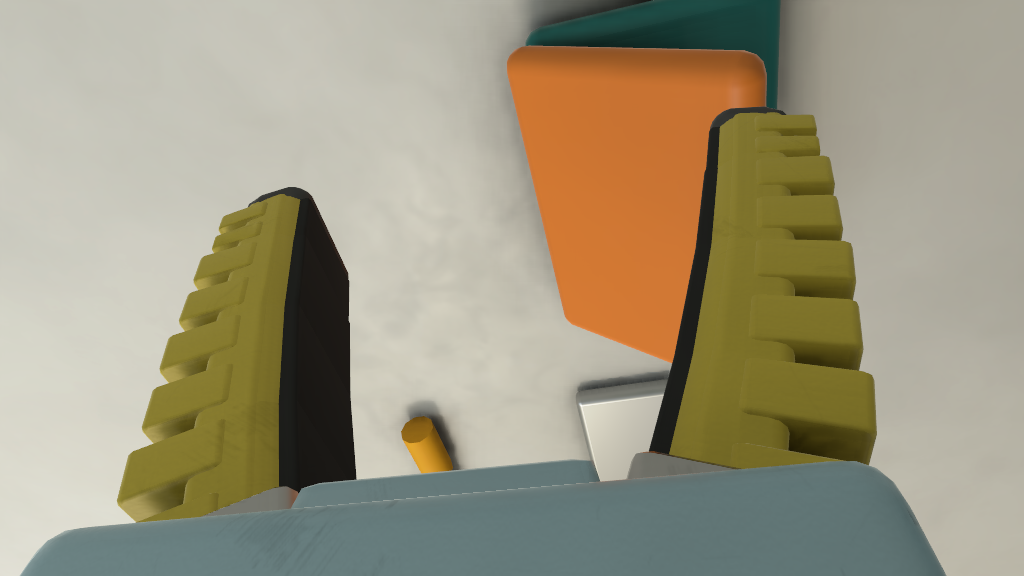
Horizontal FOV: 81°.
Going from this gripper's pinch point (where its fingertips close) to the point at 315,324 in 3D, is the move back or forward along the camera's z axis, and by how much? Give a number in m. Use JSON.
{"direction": "back", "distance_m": 0.028}

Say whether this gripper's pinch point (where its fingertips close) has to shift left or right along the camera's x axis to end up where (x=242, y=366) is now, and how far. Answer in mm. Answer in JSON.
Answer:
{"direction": "left", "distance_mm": 40}

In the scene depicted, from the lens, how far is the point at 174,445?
80 mm

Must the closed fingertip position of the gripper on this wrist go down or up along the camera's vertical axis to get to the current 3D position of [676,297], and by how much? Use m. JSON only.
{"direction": "down", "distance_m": 0.021}

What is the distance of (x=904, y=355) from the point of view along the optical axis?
1.174 ft

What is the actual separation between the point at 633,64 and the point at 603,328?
0.130 m

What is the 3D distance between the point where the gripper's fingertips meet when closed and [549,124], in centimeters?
10.3

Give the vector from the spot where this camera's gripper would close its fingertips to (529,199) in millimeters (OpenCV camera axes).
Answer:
(9, -26, 161)

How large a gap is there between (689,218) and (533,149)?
70 mm

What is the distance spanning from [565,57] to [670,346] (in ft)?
0.417

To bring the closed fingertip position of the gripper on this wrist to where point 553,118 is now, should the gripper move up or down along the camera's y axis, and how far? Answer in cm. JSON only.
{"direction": "up", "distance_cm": 4.6}

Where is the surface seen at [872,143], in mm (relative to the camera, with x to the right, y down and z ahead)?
(165, -66, 278)

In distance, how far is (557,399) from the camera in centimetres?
39.0

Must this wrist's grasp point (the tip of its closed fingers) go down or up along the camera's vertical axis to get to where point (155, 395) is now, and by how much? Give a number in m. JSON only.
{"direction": "down", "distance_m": 0.033}

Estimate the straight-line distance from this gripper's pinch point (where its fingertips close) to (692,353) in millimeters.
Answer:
71

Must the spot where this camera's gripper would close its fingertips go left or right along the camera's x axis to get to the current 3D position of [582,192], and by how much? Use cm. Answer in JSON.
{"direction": "right", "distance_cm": 2.8}

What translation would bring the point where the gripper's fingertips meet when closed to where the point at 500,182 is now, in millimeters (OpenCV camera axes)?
(-5, -34, 156)

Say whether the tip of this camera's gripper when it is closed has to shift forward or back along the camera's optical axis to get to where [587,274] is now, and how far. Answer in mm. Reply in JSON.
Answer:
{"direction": "forward", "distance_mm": 131}

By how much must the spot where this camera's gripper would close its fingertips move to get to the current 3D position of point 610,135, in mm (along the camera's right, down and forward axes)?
(35, -36, 75)

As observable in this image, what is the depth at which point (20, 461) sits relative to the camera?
44.9 cm
